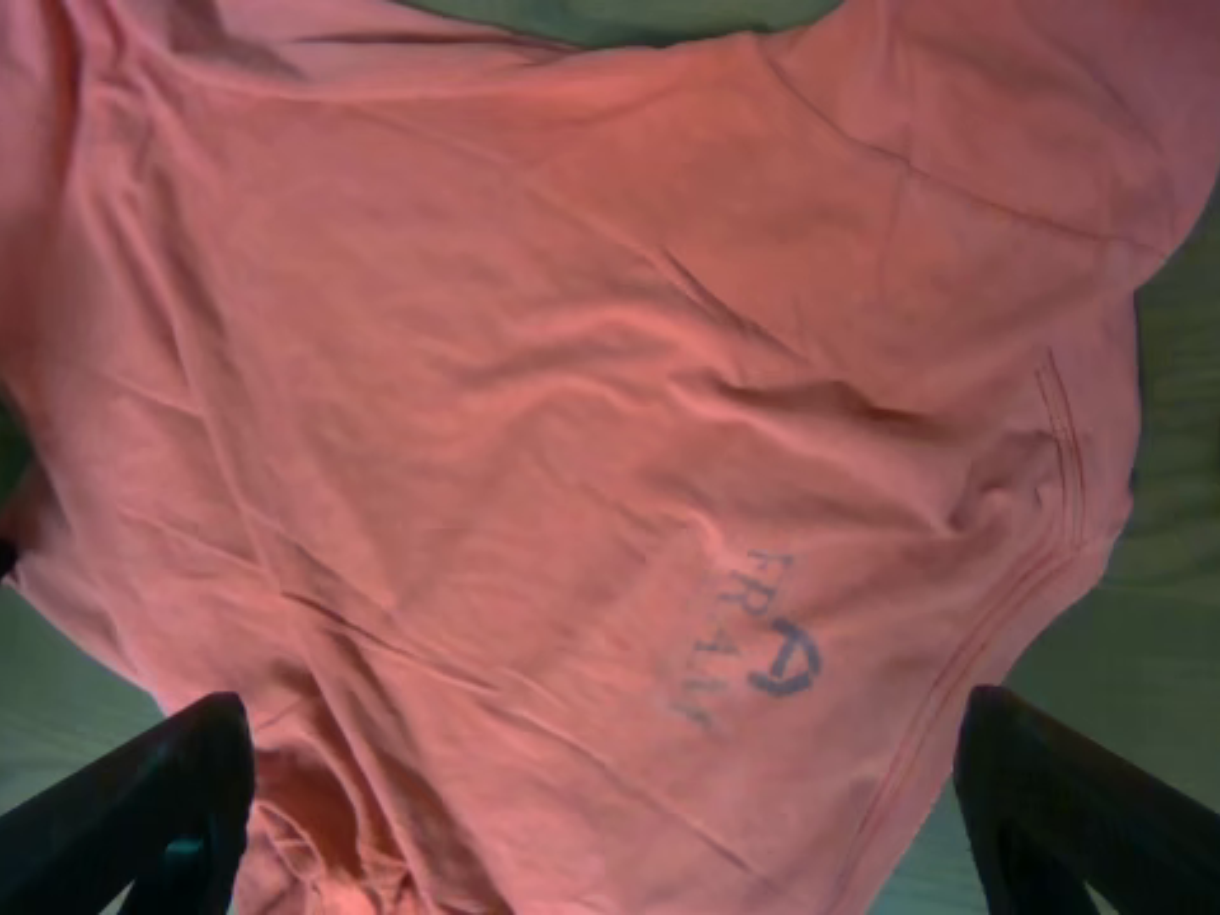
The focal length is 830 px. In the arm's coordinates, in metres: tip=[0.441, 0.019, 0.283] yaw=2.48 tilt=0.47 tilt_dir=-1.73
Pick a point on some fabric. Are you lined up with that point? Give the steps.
Fabric: at (562, 369)
Going straight down, the gripper lands at: (752, 518)
Error right in the image ≈ -0.090 m
Error up in the image ≈ 0.070 m
Image right, in the arm's axes = (cos(yaw), sin(yaw)) = (cos(2.48), sin(2.48)) = (-0.789, 0.614)
Image up, in the arm's axes = (-sin(yaw), cos(yaw)) = (-0.614, -0.789)
Move = error right · image right + error up · image up = -0.090 · (-0.789, 0.614) + 0.070 · (-0.614, -0.789) = (0.028, -0.110) m
Goal = tip + move = (0.441, 0.019) + (0.028, -0.110) = (0.469, -0.091) m
Distance to move = √(0.028² + (-0.110)²) = 0.114 m
Lined up (within 0.02 m)? 0.114 ≥ 0.02, so no
